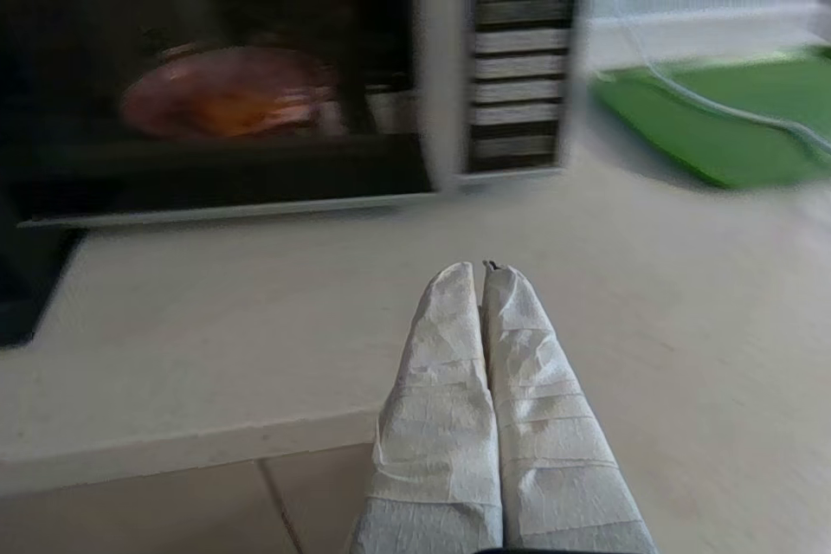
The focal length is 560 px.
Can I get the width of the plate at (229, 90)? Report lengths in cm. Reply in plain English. The true width of the plate at (229, 90) is 6.7 cm.
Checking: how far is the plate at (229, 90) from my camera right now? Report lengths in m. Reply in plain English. The range from the camera to the plate at (229, 90) is 0.422 m.
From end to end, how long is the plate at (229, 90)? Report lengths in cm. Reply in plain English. In the real world, the longest dimension of the plate at (229, 90) is about 15.9 cm.
